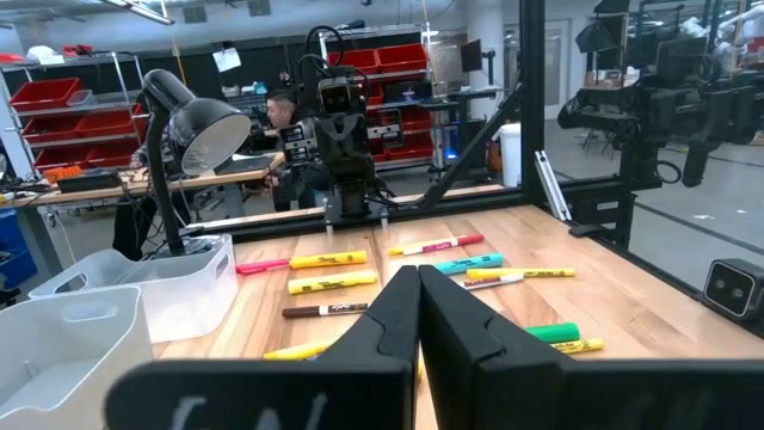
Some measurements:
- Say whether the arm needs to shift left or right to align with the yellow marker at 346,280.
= left
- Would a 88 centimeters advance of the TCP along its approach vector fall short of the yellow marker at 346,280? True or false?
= False
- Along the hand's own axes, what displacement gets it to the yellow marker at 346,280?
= 6.4 centimeters left, 20.4 centimeters down and 37.2 centimeters forward
